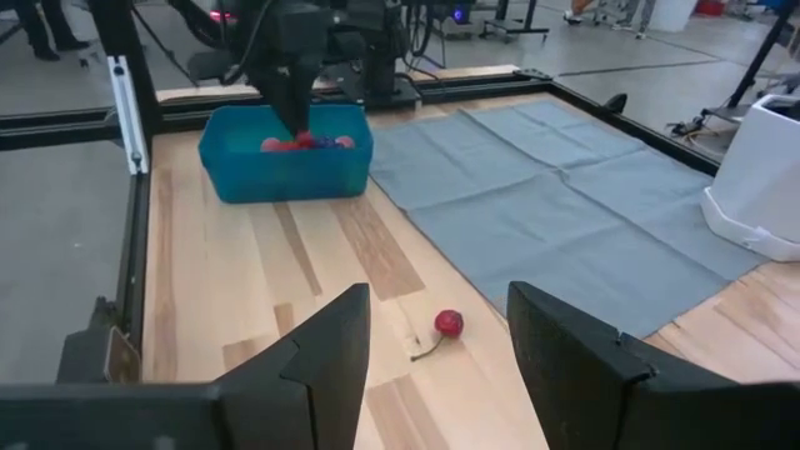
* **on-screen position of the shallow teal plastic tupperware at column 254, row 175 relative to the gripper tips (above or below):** above
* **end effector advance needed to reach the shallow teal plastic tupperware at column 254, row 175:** 13.1 inches
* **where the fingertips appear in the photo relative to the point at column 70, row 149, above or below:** below
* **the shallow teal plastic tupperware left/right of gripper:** left
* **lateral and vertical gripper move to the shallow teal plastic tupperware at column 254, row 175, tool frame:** 6.7 inches to the left, 1.8 inches down
